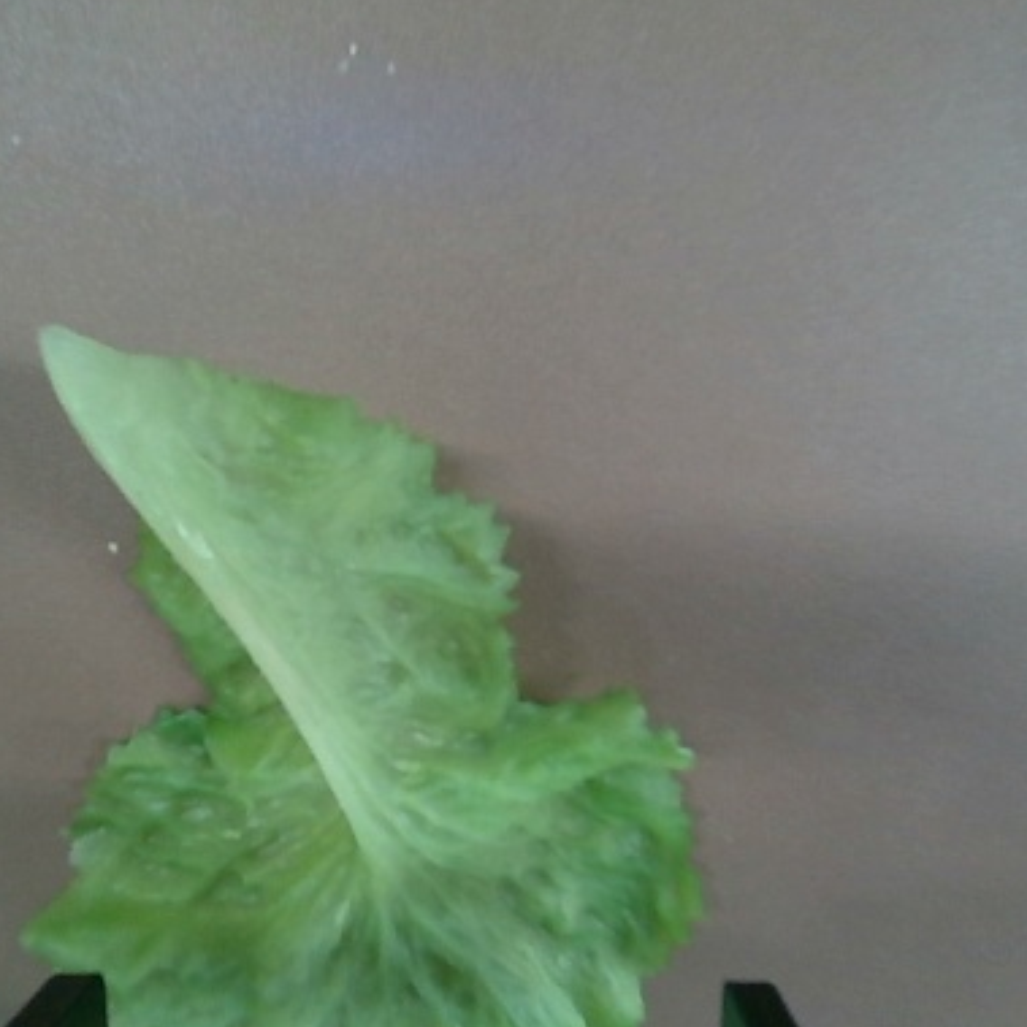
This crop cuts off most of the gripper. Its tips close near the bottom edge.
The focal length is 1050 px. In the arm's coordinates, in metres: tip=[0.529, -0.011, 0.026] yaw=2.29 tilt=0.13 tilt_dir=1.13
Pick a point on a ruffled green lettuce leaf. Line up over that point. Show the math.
Ruffled green lettuce leaf: pixel (364, 890)
Where the gripper would land: (423, 951)
Gap right in the image ≈ -0.009 m
Gap up in the image ≈ 0.014 m
Image right, in the arm's axes = (cos(yaw), sin(yaw)) = (cos(2.29), sin(2.29)) = (-0.659, 0.752)
Image up, in the arm's axes = (-sin(yaw), cos(yaw)) = (-0.752, -0.659)
Move = gap right * image right + gap up * image up = -0.009 * (-0.659, 0.752) + 0.014 * (-0.752, -0.659) = (-0.005, -0.016) m
New position = tip + move = (0.529, -0.011) + (-0.005, -0.016) = (0.524, -0.027) m
Length of the move = sqrt((-0.005)^2 + (-0.016)^2) = 0.017 m
Lined up before the move (within 0.02 m)? 0.017 < 0.02, so yes
